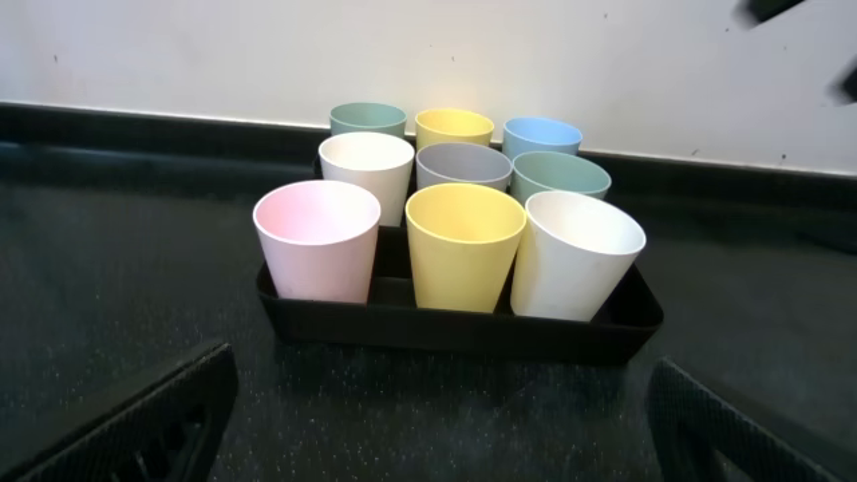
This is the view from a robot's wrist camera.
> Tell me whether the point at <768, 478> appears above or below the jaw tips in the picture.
Below
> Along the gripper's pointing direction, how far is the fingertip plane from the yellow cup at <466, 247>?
15.5 centimetres
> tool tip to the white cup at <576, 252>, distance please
18.1 centimetres
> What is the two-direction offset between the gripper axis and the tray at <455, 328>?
Right by 1.3 centimetres, down by 9.9 centimetres
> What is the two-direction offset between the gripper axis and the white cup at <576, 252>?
Right by 8.1 centimetres, down by 4.2 centimetres
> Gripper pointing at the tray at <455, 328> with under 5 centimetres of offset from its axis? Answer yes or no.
No
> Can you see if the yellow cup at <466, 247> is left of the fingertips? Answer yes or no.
No
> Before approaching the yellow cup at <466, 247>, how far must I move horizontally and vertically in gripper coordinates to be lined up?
Right by 1.7 centimetres, down by 4.0 centimetres
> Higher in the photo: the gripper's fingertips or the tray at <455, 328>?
The tray at <455, 328>
